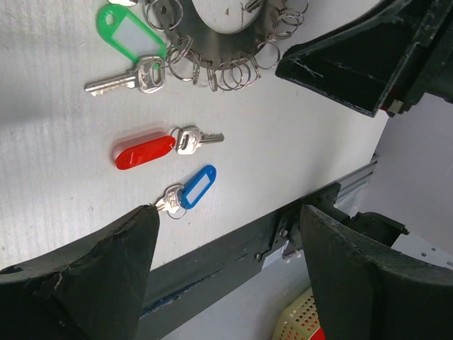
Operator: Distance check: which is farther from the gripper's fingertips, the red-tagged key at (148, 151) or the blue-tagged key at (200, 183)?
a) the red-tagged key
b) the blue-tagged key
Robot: b
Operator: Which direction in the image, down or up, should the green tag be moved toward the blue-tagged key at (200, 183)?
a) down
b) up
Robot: a
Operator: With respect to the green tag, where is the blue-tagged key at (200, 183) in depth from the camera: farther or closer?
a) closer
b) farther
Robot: b
